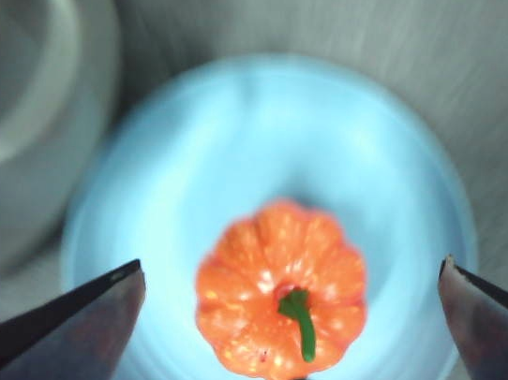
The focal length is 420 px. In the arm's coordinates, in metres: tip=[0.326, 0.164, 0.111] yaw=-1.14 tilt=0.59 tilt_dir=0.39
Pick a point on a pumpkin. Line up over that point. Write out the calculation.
Pumpkin: pixel (281, 288)
Going straight down, the gripper lands at: (289, 273)
Error right in the picture ≈ -0.003 m
Error up in the picture ≈ -0.006 m
Picture right, in the arm's axes = (cos(yaw), sin(yaw)) = (cos(-1.14), sin(-1.14)) = (0.418, -0.909)
Picture up, in the arm's axes = (-sin(yaw), cos(yaw)) = (0.909, 0.418)
Move = error right × picture right + error up × picture up = -0.003 × (0.418, -0.909) + (-0.006) × (0.909, 0.418) = (-0.007, 0.000) m
Goal = tip + move = (0.326, 0.164) + (-0.007, 0.000) = (0.319, 0.164) m
Length of the move = √((-0.007)² + 0.000²) = 0.007 m
Lined up already (within 0.02 m)? 0.007 < 0.02, so yes
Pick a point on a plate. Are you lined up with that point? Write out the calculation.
Plate: pixel (267, 136)
Going straight down, the gripper lands at: (289, 273)
Error right in the picture ≈ -0.012 m
Error up in the picture ≈ 0.077 m
Picture right, in the arm's axes = (cos(yaw), sin(yaw)) = (cos(-1.14), sin(-1.14)) = (0.418, -0.909)
Picture up, in the arm's axes = (-sin(yaw), cos(yaw)) = (0.909, 0.418)
Move = error right × picture right + error up × picture up = -0.012 × (0.418, -0.909) + 0.077 × (0.909, 0.418) = (0.065, 0.043) m
Goal = tip + move = (0.326, 0.164) + (0.065, 0.043) = (0.391, 0.207) m
Length of the move = √(0.065² + 0.043²) = 0.078 m
Lined up (within 0.02 m)? 0.078 ≥ 0.02, so no
